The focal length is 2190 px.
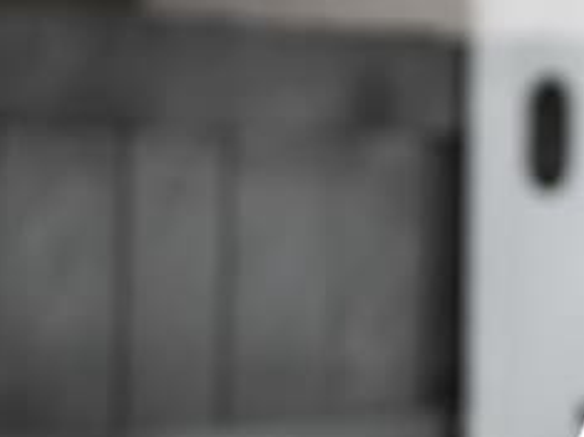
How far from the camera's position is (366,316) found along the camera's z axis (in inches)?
141

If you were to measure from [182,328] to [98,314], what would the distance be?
16 cm

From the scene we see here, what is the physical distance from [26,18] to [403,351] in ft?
2.99

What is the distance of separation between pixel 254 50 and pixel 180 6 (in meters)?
1.62

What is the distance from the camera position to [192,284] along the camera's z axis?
3325 millimetres

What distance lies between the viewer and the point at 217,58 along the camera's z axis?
3.33 metres

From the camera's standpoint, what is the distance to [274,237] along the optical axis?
343 cm

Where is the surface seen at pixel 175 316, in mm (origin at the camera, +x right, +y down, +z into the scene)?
(-172, 147, 3310)

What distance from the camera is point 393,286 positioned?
361 cm

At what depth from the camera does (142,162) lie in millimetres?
3267

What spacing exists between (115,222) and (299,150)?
1.19 feet

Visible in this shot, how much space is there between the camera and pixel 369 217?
3.56 metres

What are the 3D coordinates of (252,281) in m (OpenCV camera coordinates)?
(-0.06, 0.10, 3.40)

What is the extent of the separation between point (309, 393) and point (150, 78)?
23.0 inches

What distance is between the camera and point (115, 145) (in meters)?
3.23

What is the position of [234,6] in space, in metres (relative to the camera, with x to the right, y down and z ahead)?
(-0.12, -0.46, 4.81)

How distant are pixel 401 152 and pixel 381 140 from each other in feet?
0.15

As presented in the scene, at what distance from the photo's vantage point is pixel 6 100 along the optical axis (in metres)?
3.07
